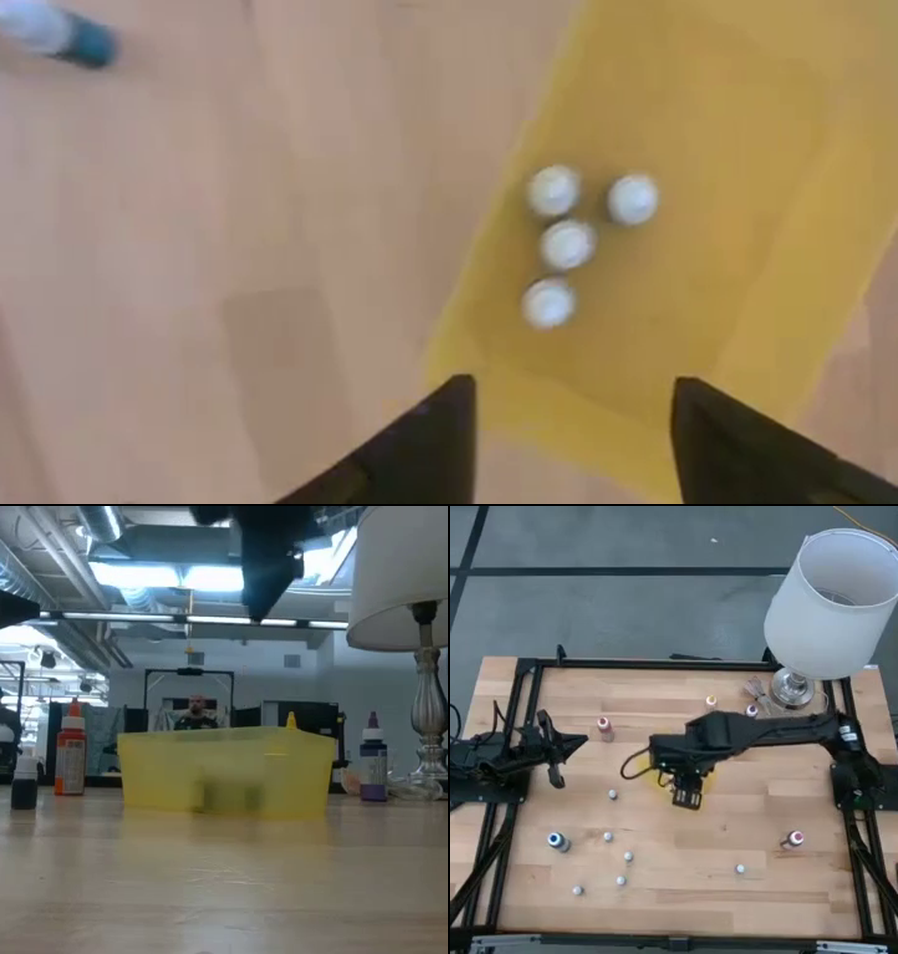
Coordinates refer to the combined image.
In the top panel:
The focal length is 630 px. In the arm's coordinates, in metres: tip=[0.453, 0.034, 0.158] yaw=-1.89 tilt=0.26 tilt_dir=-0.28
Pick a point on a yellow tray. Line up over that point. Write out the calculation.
Yellow tray: at (716, 217)
Spot straight below the gripper: (555, 331)
Error right in the image ≈ 0.070 m
Error up in the image ≈ 0.044 m
Image right, in the arm's axes = (cos(yaw), sin(yaw)) = (cos(-1.89), sin(-1.89)) = (-0.314, -0.949)
Image up, in the arm's axes = (-sin(yaw), cos(yaw)) = (0.949, -0.314)
Move = error right · image right + error up · image up = 0.070 · (-0.314, -0.949) + 0.044 · (0.949, -0.314) = (0.020, -0.080) m
New position = tip + move = (0.453, 0.034) + (0.020, -0.080) = (0.473, -0.046) m
Length of the move = √(0.020² + (-0.080)²) = 0.082 m
Lined up to begin with (within 0.02 m)? 0.082 ≥ 0.02, so no
